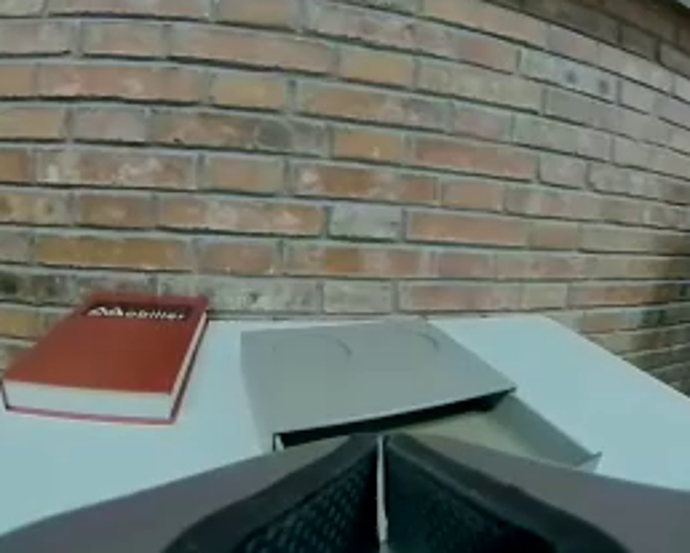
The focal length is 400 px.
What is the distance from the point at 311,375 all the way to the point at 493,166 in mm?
451

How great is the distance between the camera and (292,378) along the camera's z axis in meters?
0.354

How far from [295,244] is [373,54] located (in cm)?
29.6

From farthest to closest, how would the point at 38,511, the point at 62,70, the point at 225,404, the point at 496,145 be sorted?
the point at 496,145 > the point at 62,70 > the point at 225,404 > the point at 38,511

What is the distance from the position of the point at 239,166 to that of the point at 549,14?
57.3cm

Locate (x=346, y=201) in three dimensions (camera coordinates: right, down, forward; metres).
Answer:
(0.001, -0.108, 0.575)

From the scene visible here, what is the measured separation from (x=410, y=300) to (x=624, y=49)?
2.088ft

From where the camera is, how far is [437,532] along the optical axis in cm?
8.0

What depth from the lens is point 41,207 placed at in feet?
1.589

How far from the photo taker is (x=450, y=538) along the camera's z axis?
2.97 inches

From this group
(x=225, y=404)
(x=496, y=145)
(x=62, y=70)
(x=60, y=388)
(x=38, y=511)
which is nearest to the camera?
(x=38, y=511)

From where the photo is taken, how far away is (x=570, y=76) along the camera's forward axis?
0.591 m

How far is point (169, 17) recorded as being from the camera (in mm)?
454

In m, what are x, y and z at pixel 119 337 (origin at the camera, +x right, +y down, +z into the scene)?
(-0.247, 0.070, 0.415)

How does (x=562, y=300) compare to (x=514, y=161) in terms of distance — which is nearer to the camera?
(x=514, y=161)

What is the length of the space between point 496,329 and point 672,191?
0.545 meters

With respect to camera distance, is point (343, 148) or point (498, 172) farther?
point (498, 172)

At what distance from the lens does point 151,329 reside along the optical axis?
17.51 inches

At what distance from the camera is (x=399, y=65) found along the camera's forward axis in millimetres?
534

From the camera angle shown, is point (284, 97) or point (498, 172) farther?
point (498, 172)

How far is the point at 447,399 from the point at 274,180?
14.49 inches

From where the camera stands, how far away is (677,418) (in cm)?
37.3

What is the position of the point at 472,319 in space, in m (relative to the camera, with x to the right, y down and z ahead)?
(0.217, 0.076, 0.672)
